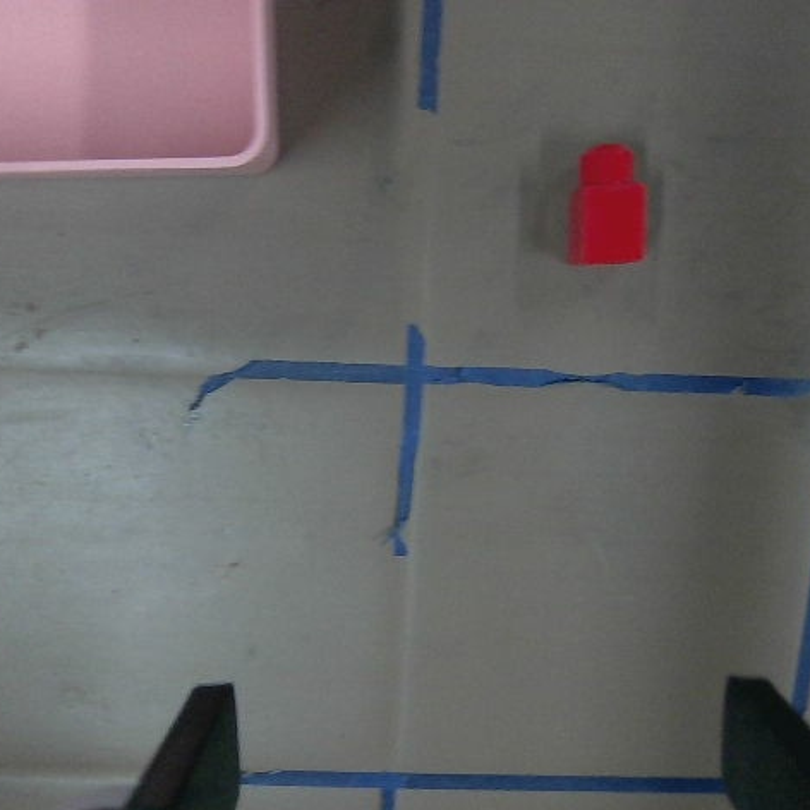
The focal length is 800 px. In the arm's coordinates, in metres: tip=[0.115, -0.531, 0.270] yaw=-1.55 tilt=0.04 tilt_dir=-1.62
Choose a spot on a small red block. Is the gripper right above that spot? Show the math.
Small red block: at (610, 198)
Going straight down, the gripper lands at: (425, 468)
Offset right in the image ≈ 0.089 m
Offset up in the image ≈ 0.134 m
Image right, in the arm's axes = (cos(yaw), sin(yaw)) = (cos(-1.55), sin(-1.55)) = (0.021, -1.000)
Image up, in the arm's axes = (-sin(yaw), cos(yaw)) = (1.000, 0.021)
Move = offset right · image right + offset up · image up = 0.089 · (0.021, -1.000) + 0.134 · (1.000, 0.021) = (0.136, -0.086) m
Target = tip + move = (0.115, -0.531) + (0.136, -0.086) = (0.251, -0.617) m
Length of the move = √(0.136² + (-0.086)²) = 0.161 m
Lined up (within 0.02 m)? 0.161 ≥ 0.02, so no
